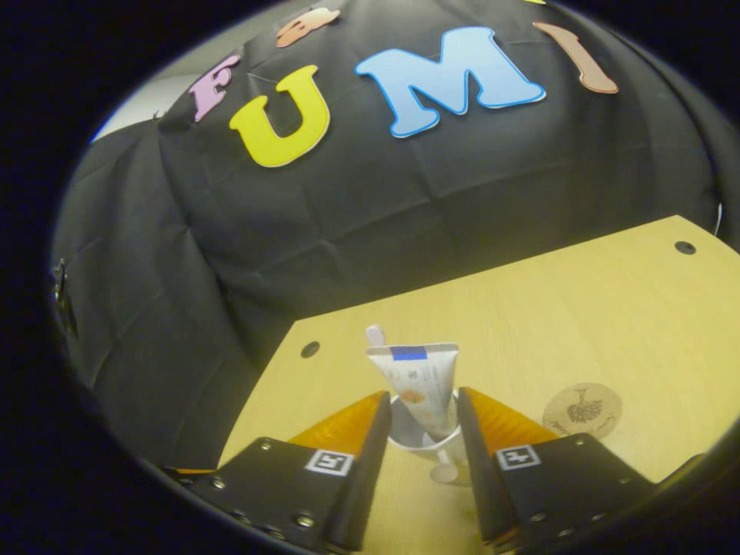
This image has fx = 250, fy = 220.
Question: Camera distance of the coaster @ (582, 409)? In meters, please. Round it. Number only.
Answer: 0.15

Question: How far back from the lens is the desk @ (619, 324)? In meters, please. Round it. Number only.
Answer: 0.21

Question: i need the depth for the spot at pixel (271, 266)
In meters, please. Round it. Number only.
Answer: 0.80

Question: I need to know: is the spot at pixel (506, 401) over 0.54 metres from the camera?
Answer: no

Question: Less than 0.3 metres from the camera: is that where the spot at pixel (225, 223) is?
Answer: no

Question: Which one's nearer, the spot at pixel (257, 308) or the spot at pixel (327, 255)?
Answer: spot at pixel (327, 255)

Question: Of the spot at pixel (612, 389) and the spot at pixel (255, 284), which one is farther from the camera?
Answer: spot at pixel (255, 284)

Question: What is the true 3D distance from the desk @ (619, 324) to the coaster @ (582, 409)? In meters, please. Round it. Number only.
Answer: 0.16

